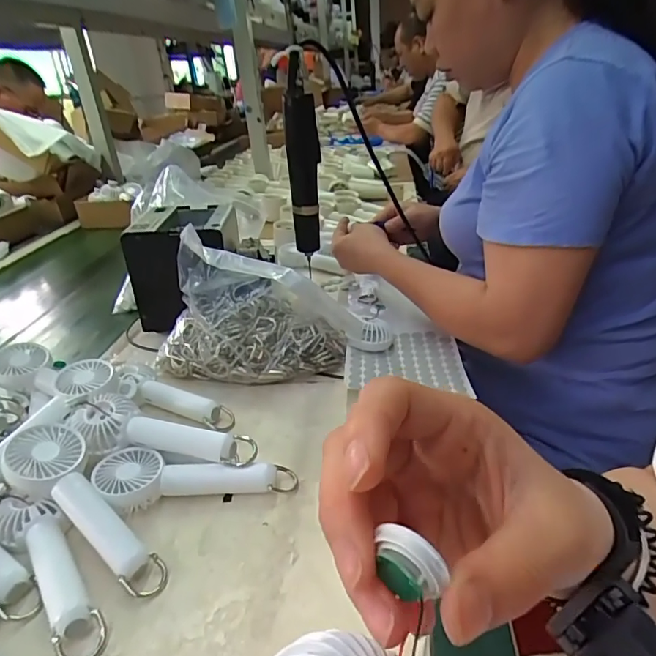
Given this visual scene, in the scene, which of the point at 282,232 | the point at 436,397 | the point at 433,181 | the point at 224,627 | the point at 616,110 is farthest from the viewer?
the point at 433,181

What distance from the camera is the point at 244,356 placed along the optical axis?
1.724 feet

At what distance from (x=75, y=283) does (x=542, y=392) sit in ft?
3.31

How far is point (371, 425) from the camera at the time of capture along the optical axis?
0.434 feet

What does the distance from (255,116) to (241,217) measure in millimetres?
523

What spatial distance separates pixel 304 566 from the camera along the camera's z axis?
1.149 ft

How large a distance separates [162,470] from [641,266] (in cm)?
52.6

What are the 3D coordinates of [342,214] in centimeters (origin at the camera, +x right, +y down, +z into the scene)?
(2.9, -23.5, 99.7)

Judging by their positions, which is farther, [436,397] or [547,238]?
[547,238]

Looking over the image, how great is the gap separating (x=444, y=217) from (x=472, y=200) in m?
0.05

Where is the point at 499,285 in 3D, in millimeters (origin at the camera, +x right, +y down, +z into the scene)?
(177, -44, 499)

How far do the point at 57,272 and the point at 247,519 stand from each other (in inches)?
35.87

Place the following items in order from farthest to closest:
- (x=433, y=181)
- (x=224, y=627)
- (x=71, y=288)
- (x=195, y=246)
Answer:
(x=433, y=181) → (x=71, y=288) → (x=195, y=246) → (x=224, y=627)

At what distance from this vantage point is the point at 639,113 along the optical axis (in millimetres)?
447

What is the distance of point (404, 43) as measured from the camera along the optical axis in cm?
202.6

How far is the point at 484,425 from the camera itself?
0.17 metres

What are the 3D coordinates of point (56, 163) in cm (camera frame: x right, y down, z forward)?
(-67.9, -41.0, 120.7)

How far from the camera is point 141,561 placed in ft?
1.12

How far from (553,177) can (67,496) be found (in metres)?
0.50

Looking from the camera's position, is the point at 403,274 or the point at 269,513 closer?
the point at 269,513

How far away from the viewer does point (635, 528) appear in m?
0.22

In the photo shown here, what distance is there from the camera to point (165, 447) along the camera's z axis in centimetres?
41.8

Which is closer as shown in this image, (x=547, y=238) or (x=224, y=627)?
(x=224, y=627)
